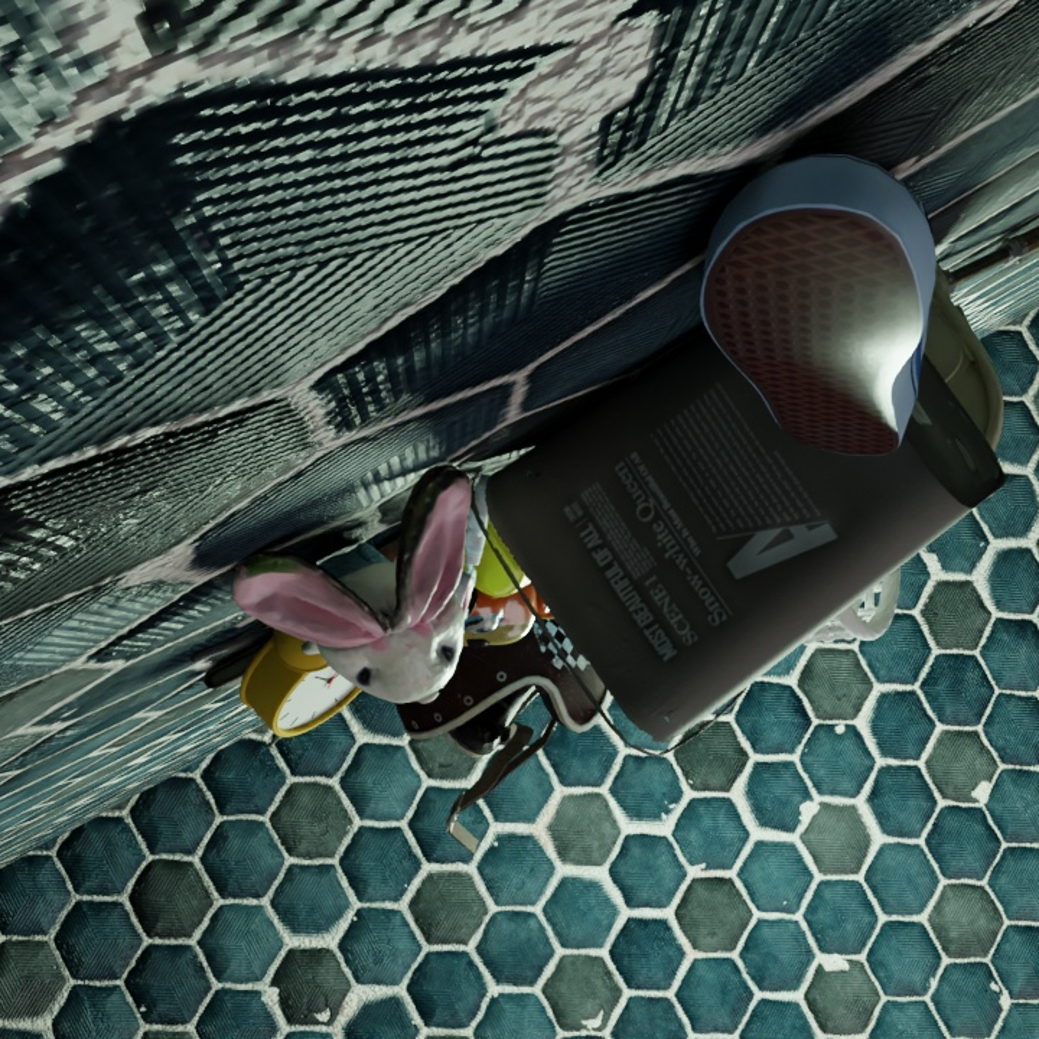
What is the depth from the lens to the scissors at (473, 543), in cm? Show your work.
Edges: (472, 475), (466, 612)
True size across the line of sight ≈ 8.7 cm
Size in pixels = sqrt((472 - 466)^2 + (612 - 475)^2) = 137 px
Focal length ≈ 1320 px
Depth = focal length * true size / size in pixels = 1320 * 8.7 / 137 = 83.8 cm
